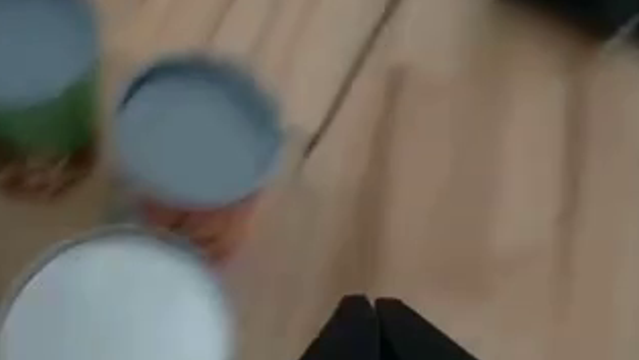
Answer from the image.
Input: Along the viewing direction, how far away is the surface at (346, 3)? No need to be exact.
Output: About 0.47 metres.
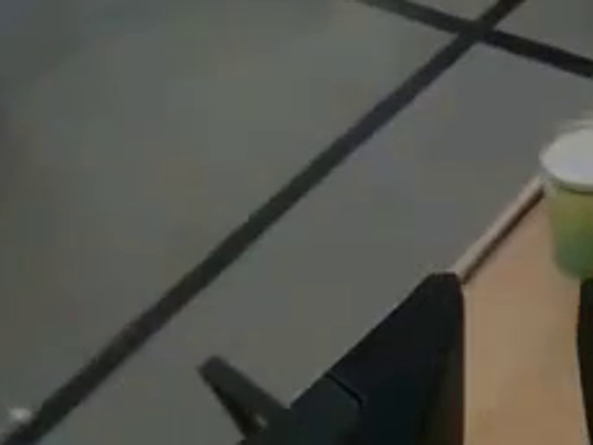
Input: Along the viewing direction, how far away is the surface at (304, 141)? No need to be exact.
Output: About 2.20 metres.
